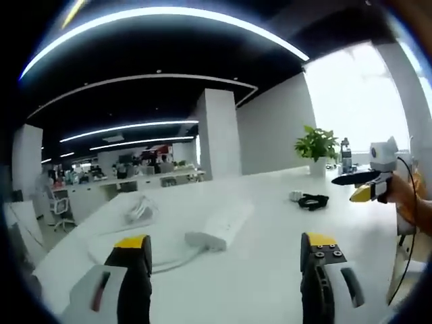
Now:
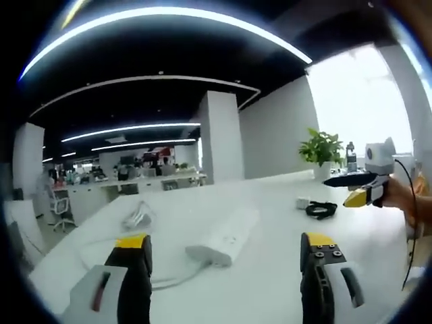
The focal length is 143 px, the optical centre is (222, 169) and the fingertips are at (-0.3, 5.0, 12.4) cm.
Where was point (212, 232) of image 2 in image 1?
[210, 221]
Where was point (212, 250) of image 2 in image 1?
[209, 236]
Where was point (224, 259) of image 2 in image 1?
[220, 243]
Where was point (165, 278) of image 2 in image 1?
[166, 261]
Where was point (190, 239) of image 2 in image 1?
[189, 228]
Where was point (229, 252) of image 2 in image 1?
[225, 237]
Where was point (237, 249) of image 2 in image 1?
[232, 235]
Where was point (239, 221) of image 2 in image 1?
[234, 210]
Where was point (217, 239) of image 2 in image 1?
[213, 226]
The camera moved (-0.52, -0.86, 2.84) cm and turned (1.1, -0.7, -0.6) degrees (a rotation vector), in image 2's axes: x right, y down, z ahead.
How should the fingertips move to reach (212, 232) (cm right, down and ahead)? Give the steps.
In image 1: (210, 221)
Lens distortion: small
Corrected for the turn = (210, 221) rotated by (-1.1, 0.7, 0.6) degrees = (211, 224)
Parallax in y = 224 - 232 = -8 px, too small to triangulate
Estimated depth ≈ 26.8 cm
Right of the camera ≈ -1.9 cm
Down from the camera ≈ 12.6 cm
From the fingertips = (right, down, depth) - fingertips = (-1.9, 12.6, 26.8) - (-0.3, 5.0, 12.4) = (-1.6, 7.6, 14.4) cm
Between the fingers? no
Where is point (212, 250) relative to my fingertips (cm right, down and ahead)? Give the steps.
In image 1: (209, 236)
Lens distortion: too large to triangulate
Estimated depth ≈ 20.4 cm
Right of the camera ≈ -1.6 cm
Down from the camera ≈ 13.1 cm
From the fingertips = (right, down, depth) - fingertips = (-1.6, 13.1, 20.4) - (-0.3, 5.0, 12.4) = (-1.3, 8.1, 8.0) cm
Between the fingers? no
